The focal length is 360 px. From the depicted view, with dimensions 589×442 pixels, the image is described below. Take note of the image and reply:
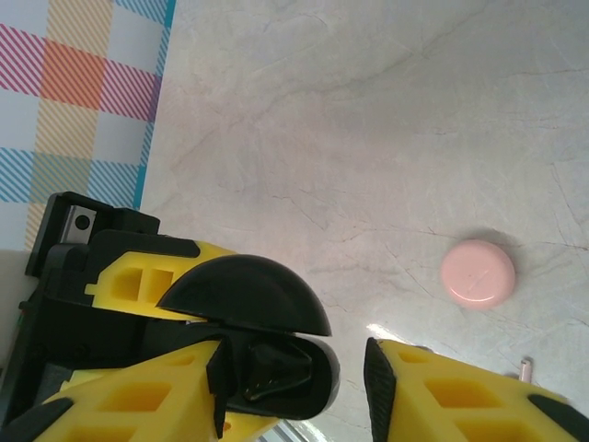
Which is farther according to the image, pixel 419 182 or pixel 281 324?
pixel 419 182

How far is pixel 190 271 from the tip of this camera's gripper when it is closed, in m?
0.036

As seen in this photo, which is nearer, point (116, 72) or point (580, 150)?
point (580, 150)

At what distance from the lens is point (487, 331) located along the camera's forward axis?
0.263m

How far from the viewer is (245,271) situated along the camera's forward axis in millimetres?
89

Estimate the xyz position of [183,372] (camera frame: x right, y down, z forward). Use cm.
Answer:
(-2.1, 3.0, 7.2)

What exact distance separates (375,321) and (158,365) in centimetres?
27.9

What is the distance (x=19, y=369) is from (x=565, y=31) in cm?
34.0

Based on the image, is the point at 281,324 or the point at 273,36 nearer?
the point at 281,324

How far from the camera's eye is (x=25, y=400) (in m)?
0.119

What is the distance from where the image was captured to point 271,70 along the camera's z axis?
0.429 meters

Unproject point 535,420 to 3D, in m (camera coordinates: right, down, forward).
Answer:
(0.037, 0.030, 0.055)

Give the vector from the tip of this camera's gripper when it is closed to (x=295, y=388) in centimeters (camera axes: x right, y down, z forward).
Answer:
(0.0, 0.8, 0.0)

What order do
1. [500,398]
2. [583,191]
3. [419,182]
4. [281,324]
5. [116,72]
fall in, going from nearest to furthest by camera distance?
[500,398], [281,324], [583,191], [419,182], [116,72]

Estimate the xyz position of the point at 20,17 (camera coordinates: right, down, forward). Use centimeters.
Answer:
(-38.9, -29.6, 51.9)

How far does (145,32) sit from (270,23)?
0.324 m

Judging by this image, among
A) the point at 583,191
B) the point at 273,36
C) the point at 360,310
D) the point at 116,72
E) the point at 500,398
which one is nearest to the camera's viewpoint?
the point at 500,398

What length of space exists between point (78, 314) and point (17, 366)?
0.023m

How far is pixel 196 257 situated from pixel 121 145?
64.4 centimetres

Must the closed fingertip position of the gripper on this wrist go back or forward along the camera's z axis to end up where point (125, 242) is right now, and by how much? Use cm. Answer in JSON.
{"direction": "forward", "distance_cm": 2.7}

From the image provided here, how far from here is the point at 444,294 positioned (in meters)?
0.284

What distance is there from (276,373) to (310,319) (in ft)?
0.066

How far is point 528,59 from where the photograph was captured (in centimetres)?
24.8

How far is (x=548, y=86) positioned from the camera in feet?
0.788

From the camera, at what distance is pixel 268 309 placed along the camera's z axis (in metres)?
0.084

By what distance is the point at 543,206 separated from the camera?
0.241 metres

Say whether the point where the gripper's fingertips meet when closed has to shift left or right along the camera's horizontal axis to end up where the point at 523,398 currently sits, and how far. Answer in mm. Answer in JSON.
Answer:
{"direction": "right", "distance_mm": 38}
